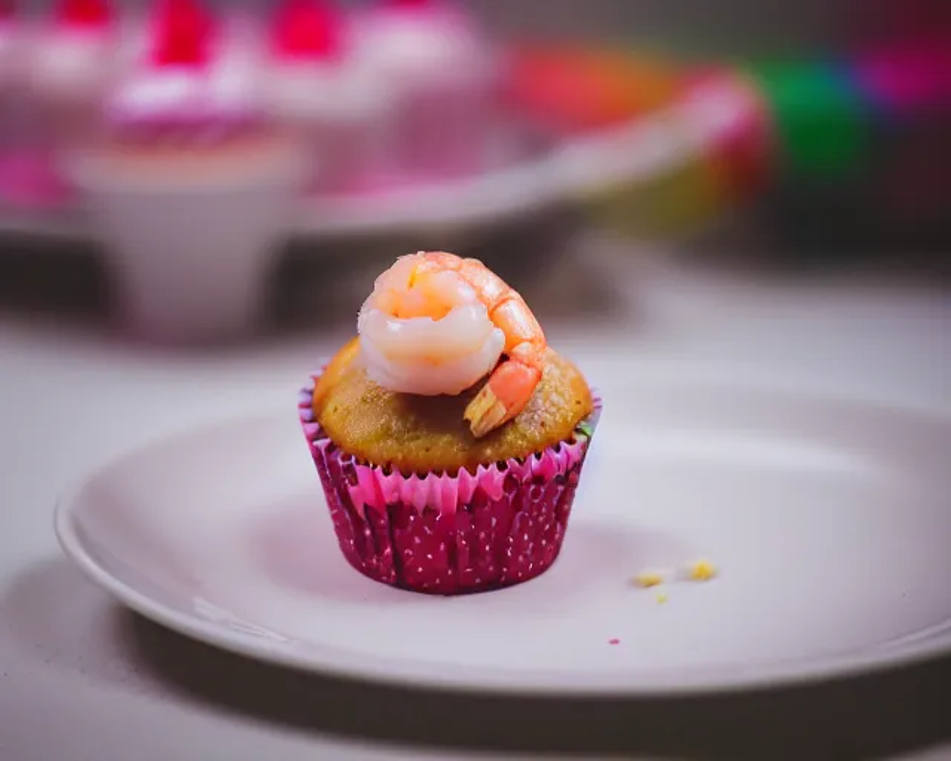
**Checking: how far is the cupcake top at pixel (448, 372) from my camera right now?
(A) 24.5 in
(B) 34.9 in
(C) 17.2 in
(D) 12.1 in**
(C) 17.2 in

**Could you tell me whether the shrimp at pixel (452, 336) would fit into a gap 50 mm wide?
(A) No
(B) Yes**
(B) Yes

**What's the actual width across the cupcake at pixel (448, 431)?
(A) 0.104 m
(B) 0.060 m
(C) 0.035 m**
(B) 0.060 m

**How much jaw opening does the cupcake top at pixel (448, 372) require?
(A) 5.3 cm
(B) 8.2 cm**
(A) 5.3 cm

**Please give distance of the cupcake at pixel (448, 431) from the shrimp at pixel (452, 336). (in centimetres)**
2.3 cm.

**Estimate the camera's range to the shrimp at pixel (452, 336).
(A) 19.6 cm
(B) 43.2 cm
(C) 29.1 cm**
(B) 43.2 cm

